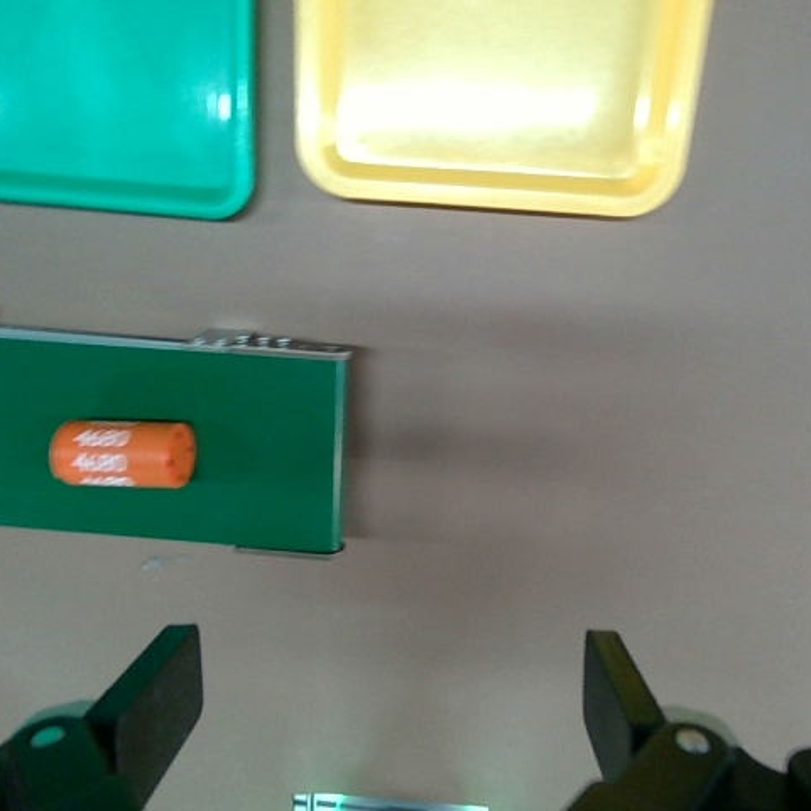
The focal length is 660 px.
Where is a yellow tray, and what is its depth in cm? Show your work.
Position in the image: (533, 105)
Edge pixels: (298, 108), (693, 108)
Size in the image = 693 - 298 = 395 px
True size ≈ 26.8 cm
Distance from the camera = focal length * true size / size in the image = 660 * 26.8 / 395 = 44.8 cm
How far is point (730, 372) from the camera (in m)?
0.512
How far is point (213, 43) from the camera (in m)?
0.454
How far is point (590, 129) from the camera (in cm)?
46.4
